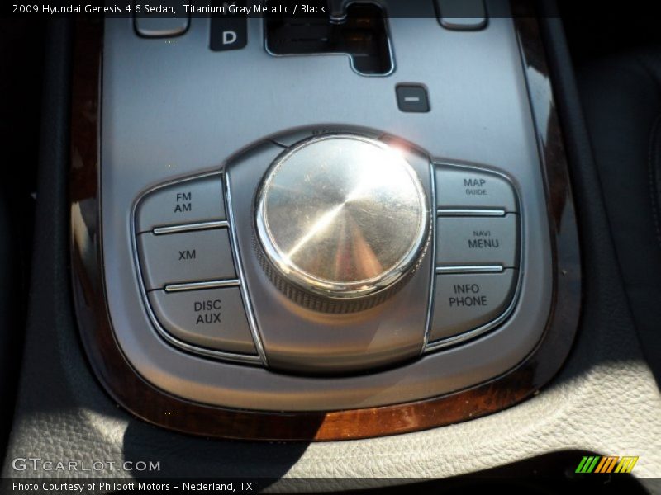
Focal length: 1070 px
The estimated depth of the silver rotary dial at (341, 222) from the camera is 28.6 centimetres.
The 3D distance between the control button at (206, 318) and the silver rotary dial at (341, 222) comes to 4.9 centimetres.
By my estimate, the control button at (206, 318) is 30.2 centimetres from the camera.
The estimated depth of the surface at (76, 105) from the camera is 33.4 centimetres.
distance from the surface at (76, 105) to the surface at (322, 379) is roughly 11.8 centimetres
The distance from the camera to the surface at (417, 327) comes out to 30.3 centimetres.
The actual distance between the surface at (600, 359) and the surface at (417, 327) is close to 5.5 centimetres.
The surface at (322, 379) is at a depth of 30.0 centimetres.
